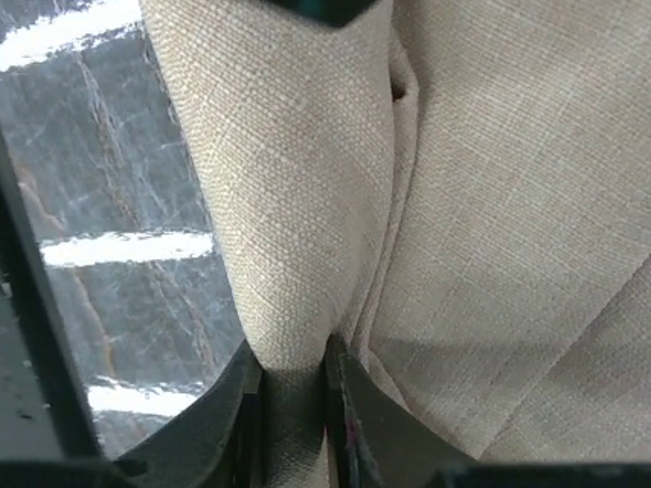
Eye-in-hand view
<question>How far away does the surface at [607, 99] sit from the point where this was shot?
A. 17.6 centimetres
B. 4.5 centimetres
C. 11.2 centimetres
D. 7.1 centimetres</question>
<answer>C</answer>
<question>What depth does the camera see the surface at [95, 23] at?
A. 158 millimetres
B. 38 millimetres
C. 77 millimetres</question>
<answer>A</answer>
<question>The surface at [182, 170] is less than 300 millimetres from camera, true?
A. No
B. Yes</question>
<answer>B</answer>
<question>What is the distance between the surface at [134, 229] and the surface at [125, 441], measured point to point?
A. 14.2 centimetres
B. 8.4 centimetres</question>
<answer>B</answer>
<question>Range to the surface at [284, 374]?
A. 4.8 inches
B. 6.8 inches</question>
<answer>A</answer>
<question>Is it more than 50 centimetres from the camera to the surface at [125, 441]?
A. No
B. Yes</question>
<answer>A</answer>
